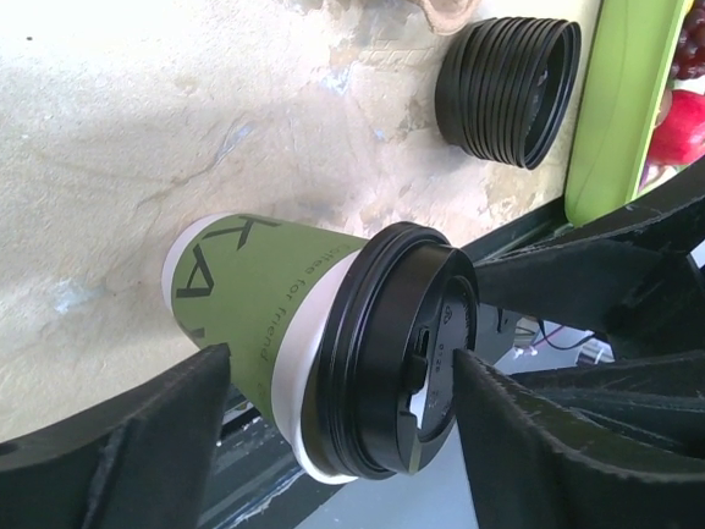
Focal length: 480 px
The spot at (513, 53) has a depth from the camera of 11 in.
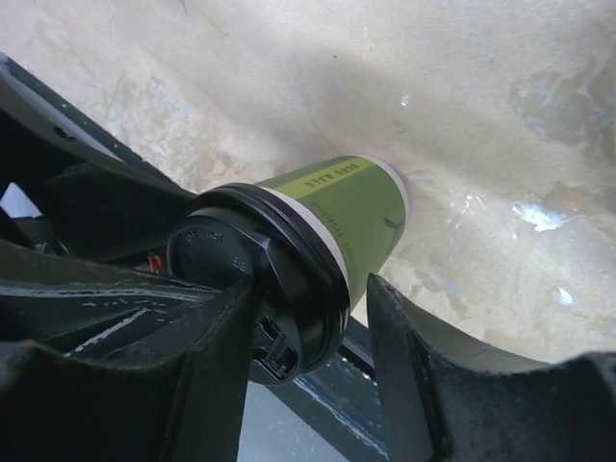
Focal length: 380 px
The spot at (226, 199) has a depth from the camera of 6 in.
